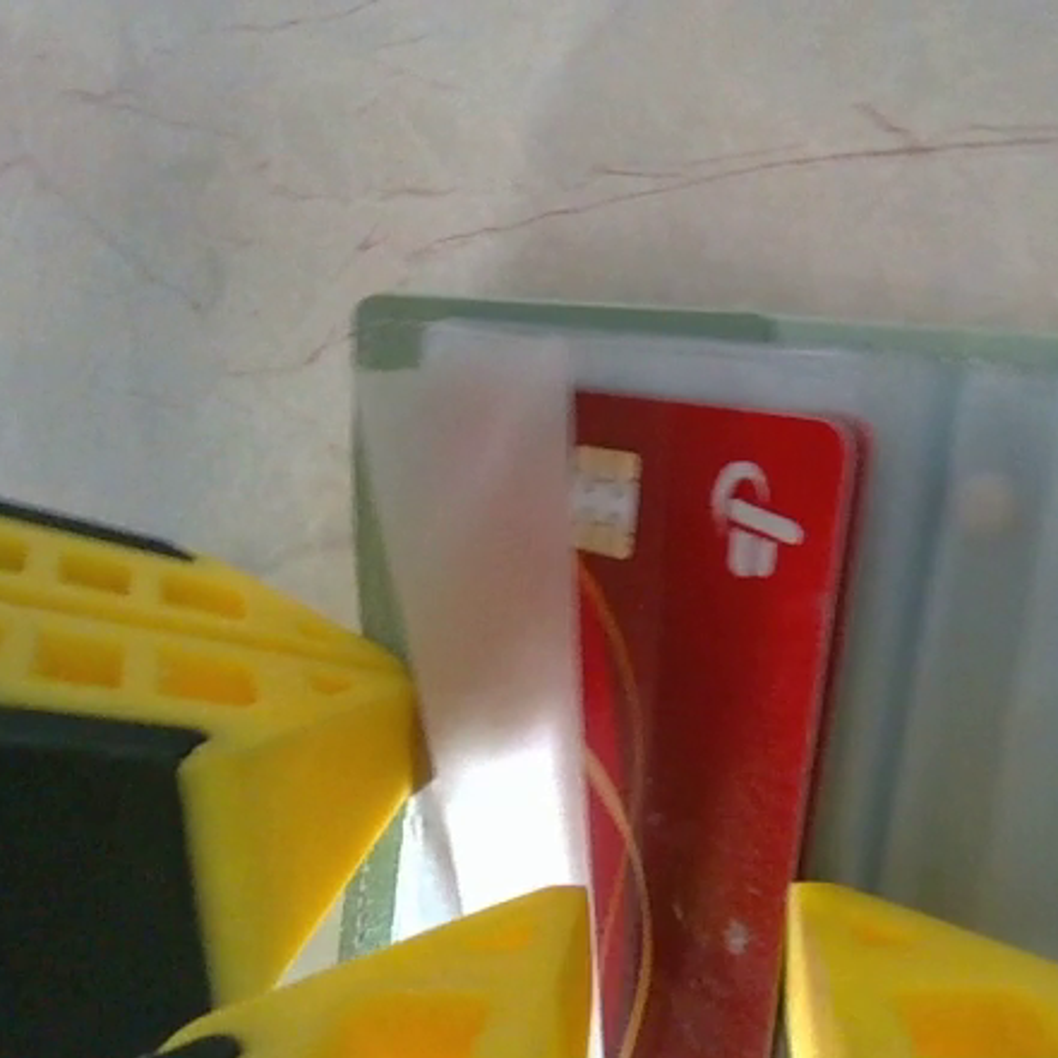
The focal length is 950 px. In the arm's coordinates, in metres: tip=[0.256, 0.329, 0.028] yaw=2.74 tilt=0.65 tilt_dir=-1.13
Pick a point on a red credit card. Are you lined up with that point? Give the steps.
Red credit card: pixel (718, 720)
Spot straight below the gripper: (714, 912)
Error right in the image ≈ 0.001 m
Error up in the image ≈ 0.021 m
Image right, in the arm's axes = (cos(yaw), sin(yaw)) = (cos(2.74), sin(2.74)) = (-0.920, 0.391)
Image up, in the arm's axes = (-sin(yaw), cos(yaw)) = (-0.391, -0.920)
Move = error right × image right + error up × image up = 0.001 × (-0.920, 0.391) + 0.021 × (-0.391, -0.920) = (-0.009, -0.019) m
New position = tip + move = (0.256, 0.329) + (-0.009, -0.019) = (0.247, 0.310) m
Distance to move = √((-0.009)² + (-0.019)²) = 0.021 m
Lined up (within 0.02 m)? 0.021 ≥ 0.02, so no
